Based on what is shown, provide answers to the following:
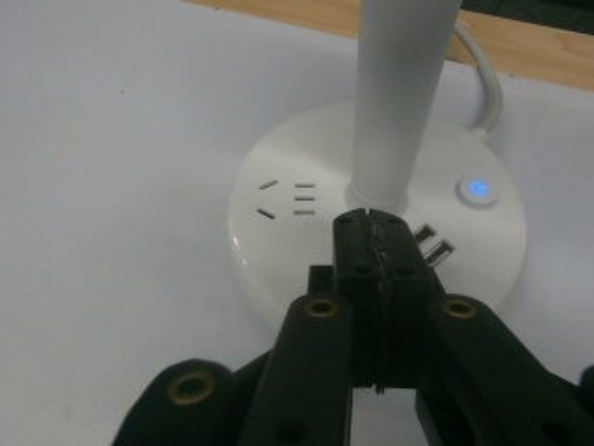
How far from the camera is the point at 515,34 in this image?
0.972 feet

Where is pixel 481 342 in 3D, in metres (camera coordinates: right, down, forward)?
(0.029, 0.019, 0.062)

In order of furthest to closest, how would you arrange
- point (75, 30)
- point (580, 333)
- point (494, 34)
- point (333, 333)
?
1. point (494, 34)
2. point (75, 30)
3. point (580, 333)
4. point (333, 333)

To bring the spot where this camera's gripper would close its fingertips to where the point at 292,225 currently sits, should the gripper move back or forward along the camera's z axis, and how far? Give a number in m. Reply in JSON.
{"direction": "forward", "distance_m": 0.039}

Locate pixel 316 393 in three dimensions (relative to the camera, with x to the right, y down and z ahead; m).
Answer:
(0.003, 0.023, 0.054)

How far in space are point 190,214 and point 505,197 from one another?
0.14m

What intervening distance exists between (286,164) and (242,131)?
0.06 m

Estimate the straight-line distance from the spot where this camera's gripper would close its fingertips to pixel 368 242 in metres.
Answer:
0.02

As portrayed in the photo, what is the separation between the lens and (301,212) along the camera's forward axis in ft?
0.50

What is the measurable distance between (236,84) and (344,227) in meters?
0.17

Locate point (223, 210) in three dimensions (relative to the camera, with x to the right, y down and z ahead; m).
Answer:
(-0.034, -0.006, 0.191)

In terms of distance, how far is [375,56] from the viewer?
9.7cm

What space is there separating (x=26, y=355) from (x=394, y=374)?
0.481ft

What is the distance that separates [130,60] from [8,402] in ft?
0.64

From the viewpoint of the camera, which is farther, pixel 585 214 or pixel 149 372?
pixel 585 214

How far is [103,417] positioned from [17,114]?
0.18m

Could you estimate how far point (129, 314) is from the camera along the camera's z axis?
16.6 centimetres

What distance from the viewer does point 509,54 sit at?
282 millimetres

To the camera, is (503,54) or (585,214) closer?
(585,214)

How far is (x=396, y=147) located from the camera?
12.1 cm

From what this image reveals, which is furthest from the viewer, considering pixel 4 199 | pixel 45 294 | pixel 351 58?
pixel 351 58

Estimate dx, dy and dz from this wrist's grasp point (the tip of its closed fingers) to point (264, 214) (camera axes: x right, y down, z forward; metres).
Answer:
(-0.029, -0.010, 0.042)

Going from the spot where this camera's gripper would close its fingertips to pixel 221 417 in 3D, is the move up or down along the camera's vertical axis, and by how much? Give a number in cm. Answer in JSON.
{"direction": "down", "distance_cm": 1.9}

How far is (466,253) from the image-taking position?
14.0cm

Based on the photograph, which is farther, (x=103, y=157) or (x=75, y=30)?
(x=75, y=30)

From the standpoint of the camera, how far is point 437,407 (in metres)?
0.07

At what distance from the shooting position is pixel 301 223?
0.494ft
